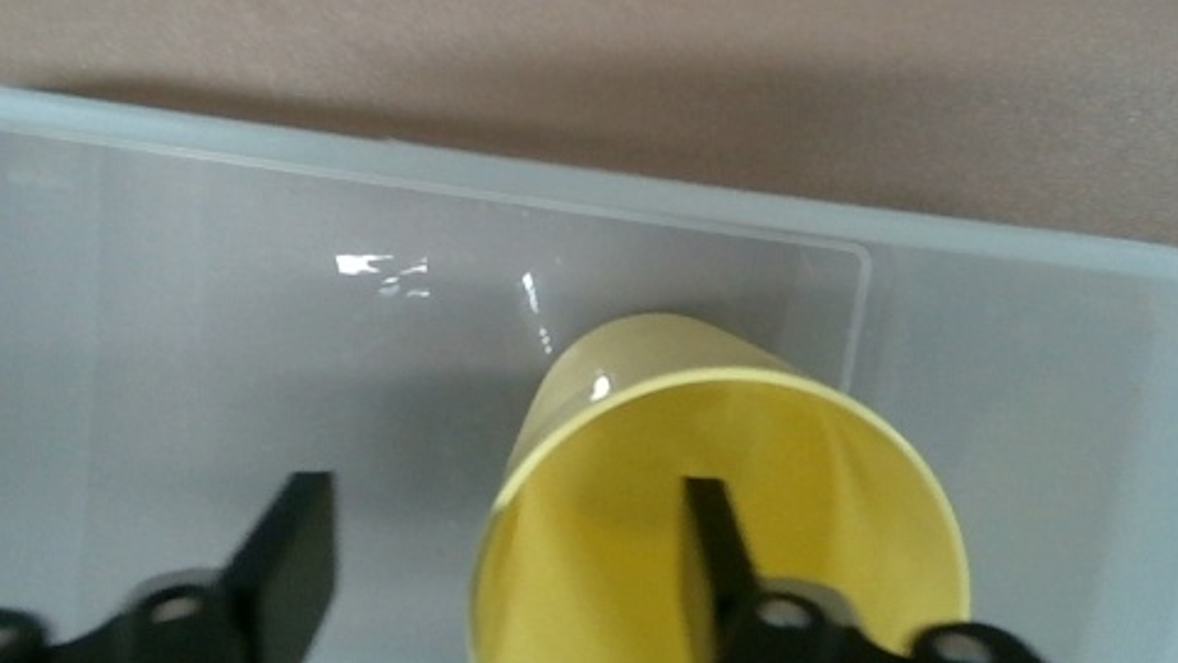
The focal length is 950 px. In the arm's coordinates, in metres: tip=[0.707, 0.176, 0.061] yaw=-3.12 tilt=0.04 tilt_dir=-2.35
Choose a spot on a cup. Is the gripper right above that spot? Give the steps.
Cup: at (759, 457)
Going straight down, the gripper lands at: (507, 557)
Error right in the image ≈ 0.055 m
Error up in the image ≈ 0.000 m
Image right, in the arm's axes = (cos(yaw), sin(yaw)) = (cos(-3.12), sin(-3.12)) = (-1.000, -0.022)
Image up, in the arm's axes = (-sin(yaw), cos(yaw)) = (0.022, -1.000)
Move = error right · image right + error up · image up = 0.055 · (-1.000, -0.022) + 0.000 · (0.022, -1.000) = (-0.055, -0.001) m
Goal = tip + move = (0.707, 0.176) + (-0.055, -0.001) = (0.652, 0.175) m
Length of the move = √((-0.055)² + (-0.001)²) = 0.055 m
Lined up (within 0.02 m)? 0.055 ≥ 0.02, so no
